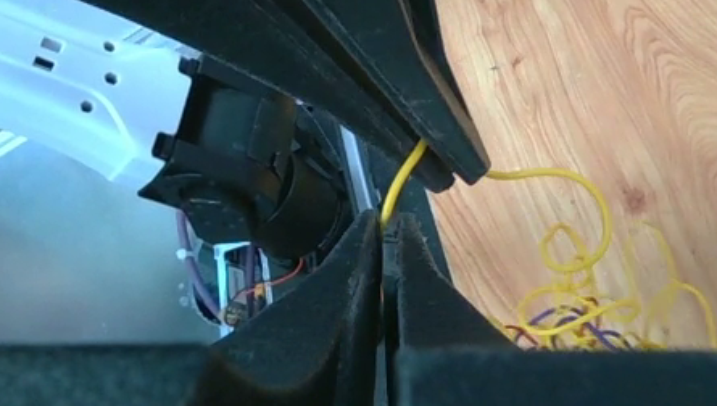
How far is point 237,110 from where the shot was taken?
0.372m

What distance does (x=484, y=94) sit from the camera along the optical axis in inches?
18.00

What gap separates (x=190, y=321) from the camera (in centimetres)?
50.9

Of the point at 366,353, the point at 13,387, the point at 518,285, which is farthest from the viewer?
the point at 518,285

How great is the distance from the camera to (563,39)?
441 mm

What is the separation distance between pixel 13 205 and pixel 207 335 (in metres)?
0.314

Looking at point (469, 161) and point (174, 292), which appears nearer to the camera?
point (469, 161)

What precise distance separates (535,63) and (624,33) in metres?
0.059

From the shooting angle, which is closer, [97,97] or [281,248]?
[97,97]

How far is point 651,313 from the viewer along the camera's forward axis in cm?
34.8

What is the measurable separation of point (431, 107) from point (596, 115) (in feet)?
0.989

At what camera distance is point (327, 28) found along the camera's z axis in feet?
0.408

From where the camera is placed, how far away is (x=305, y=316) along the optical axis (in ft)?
0.295

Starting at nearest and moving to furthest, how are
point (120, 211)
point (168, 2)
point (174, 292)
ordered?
point (168, 2)
point (174, 292)
point (120, 211)

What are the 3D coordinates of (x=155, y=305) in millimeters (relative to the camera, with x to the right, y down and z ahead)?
(-149, 74, 536)

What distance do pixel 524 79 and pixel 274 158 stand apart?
0.176 metres

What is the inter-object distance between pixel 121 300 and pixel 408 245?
48.2 centimetres

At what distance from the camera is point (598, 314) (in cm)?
35.2

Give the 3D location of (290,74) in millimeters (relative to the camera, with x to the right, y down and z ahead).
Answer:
(-12, -24, 127)

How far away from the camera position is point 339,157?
1.619 ft

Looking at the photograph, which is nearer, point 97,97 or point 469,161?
point 469,161

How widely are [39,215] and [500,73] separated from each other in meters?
0.450

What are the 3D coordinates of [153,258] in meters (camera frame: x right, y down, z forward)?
(-0.157, 0.041, 0.557)
